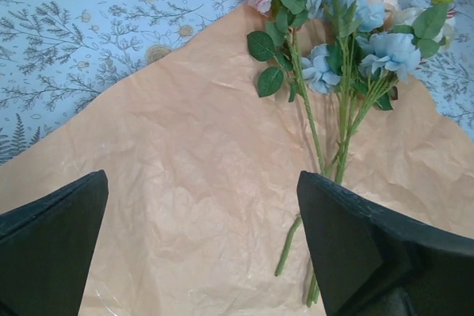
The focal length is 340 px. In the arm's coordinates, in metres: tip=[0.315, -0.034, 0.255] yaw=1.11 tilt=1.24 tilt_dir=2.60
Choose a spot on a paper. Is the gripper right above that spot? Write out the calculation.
Paper: at (196, 146)
Spot straight below the gripper: (152, 229)
Gap right in the picture ≈ 0.046 m
Gap up in the picture ≈ 0.096 m
Picture right, in the arm's axes = (cos(yaw), sin(yaw)) = (cos(1.11), sin(1.11)) = (0.445, 0.896)
Picture up, in the arm's axes = (-sin(yaw), cos(yaw)) = (-0.896, 0.445)
Move = gap right · picture right + gap up · picture up = 0.046 · (0.445, 0.896) + 0.096 · (-0.896, 0.445) = (-0.066, 0.084) m
Goal = tip + move = (0.315, -0.034) + (-0.066, 0.084) = (0.249, 0.050) m
Distance to move = √((-0.066)² + 0.084²) = 0.107 m
Lined up (within 0.02 m)? 0.107 ≥ 0.02, so no
